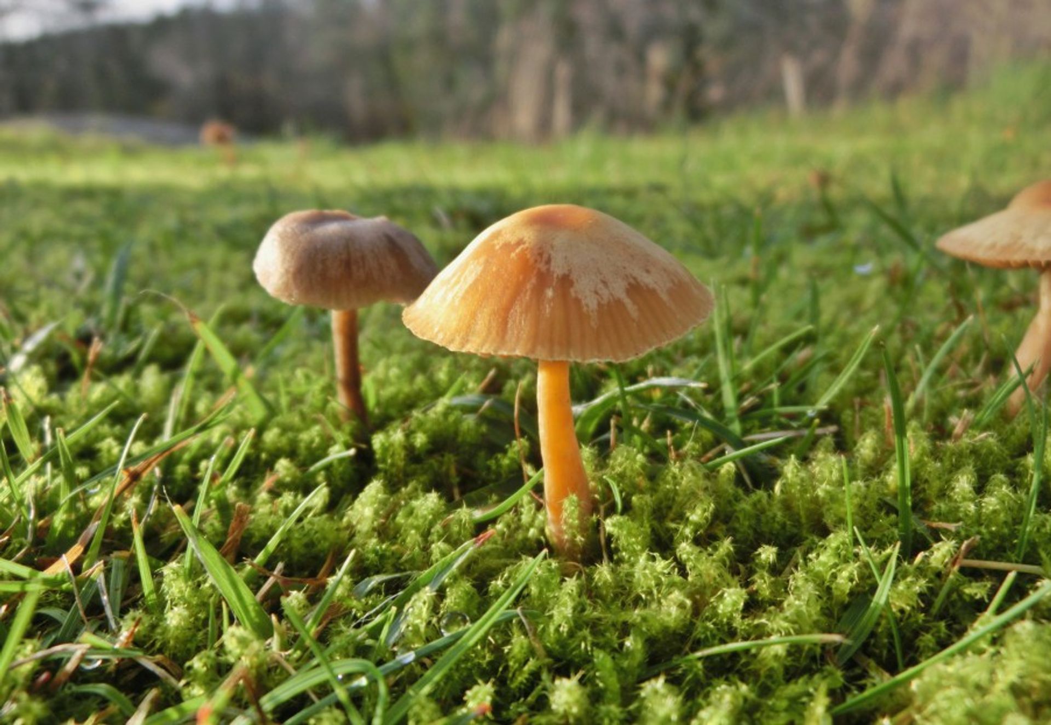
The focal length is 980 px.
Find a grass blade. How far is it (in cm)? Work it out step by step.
Position in the image: (900, 459)
Edges: (885, 348), (908, 556)
Size in pixels = √((908 - 885)² + (556 - 348)²) = 209 px
Real size ≈ 3.1 cm
Distance from the camera = focal length · real size / size in pixels = 980 · 3.1 / 209 = 14.5 cm
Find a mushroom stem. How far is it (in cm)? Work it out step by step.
Position in the image: (559, 453)
Edges: (551, 361), (570, 556)
Size in pixels = √((570 - 551)² + (556 - 361)²) = 196 px
Real size ≈ 3.0 cm
Distance from the camera = focal length · real size / size in pixels = 980 · 3.0 / 196 = 15.0 cm
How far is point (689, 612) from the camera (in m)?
0.137
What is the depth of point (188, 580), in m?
0.142
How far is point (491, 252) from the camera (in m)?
0.139
